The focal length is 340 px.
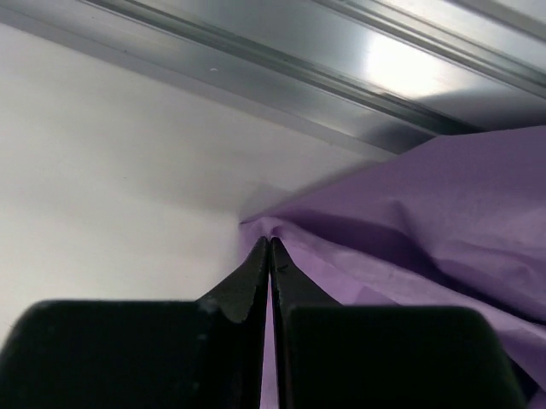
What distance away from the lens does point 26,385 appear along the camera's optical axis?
29mm

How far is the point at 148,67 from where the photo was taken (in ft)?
0.444

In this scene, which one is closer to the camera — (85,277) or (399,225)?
(399,225)

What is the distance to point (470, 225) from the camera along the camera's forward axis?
13.5cm

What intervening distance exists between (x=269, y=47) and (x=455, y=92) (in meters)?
0.083

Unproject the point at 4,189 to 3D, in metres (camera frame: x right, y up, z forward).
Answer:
(-0.137, 0.007, 0.168)

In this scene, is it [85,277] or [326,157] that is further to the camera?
[85,277]

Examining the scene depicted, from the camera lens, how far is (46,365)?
0.030 metres

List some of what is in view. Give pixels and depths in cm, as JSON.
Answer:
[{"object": "aluminium rail", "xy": [341, 72], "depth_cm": 14.1}, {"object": "trousers", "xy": [444, 214], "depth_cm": 13.8}]

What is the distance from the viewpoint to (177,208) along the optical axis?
0.169 meters

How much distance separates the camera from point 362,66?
0.140 m

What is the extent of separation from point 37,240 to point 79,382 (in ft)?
0.639

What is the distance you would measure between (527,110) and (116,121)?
7.19 inches

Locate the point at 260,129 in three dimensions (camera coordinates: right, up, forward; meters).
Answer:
(-0.006, 0.032, 0.144)

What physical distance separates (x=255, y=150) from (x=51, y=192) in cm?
10.7

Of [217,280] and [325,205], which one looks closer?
[325,205]

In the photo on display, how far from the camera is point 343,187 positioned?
0.152 meters

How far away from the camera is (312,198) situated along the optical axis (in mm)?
157
